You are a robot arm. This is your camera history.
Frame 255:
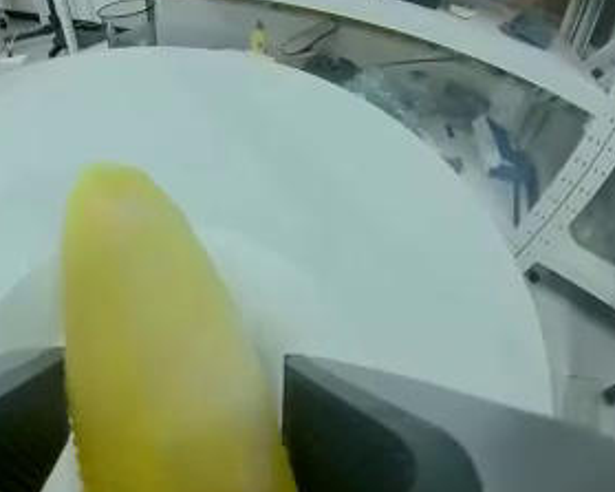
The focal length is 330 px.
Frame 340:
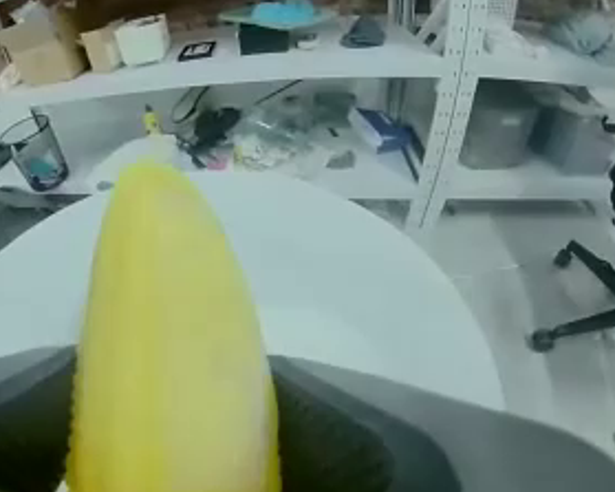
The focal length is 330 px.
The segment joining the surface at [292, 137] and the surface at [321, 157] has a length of 0.13 meters.
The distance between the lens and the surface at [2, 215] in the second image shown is 1.02 meters.
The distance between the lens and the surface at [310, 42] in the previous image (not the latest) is 1.21 meters.
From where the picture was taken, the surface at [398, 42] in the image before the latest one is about 1.15 meters away.
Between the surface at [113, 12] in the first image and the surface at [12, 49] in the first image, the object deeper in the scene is the surface at [12, 49] in the first image.
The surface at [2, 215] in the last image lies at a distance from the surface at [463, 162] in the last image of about 1.83 meters.
